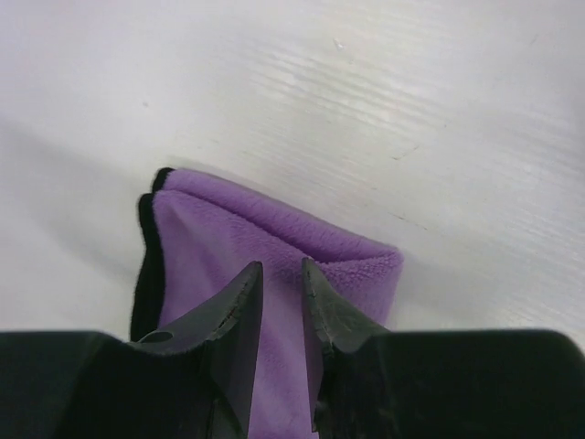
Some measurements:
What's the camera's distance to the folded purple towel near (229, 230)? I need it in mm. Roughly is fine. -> 181
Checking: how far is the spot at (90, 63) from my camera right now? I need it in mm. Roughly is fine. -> 218
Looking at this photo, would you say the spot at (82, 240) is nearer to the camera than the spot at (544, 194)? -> no
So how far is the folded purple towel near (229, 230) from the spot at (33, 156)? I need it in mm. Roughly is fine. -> 183
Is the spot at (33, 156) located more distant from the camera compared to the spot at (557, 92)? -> yes
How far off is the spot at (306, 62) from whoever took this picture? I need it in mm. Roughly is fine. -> 165
